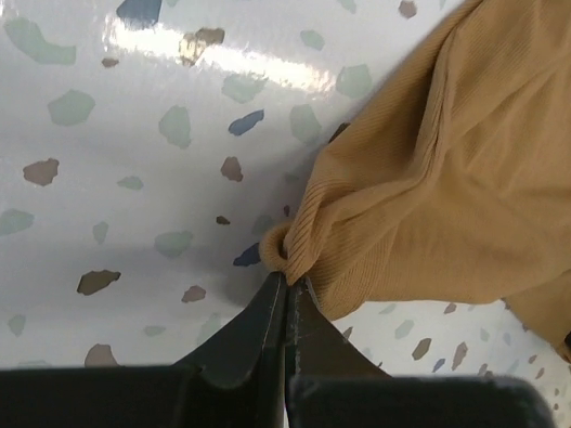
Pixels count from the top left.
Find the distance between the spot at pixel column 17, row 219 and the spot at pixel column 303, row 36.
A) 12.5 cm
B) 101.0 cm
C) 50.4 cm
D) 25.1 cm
A
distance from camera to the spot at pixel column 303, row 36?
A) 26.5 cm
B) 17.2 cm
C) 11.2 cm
B
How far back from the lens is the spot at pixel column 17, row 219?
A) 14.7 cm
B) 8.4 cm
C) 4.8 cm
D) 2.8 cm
A
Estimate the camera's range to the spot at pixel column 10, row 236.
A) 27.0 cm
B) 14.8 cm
B
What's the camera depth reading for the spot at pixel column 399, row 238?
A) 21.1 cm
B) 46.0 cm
A
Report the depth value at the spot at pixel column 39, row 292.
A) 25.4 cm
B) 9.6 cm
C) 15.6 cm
C
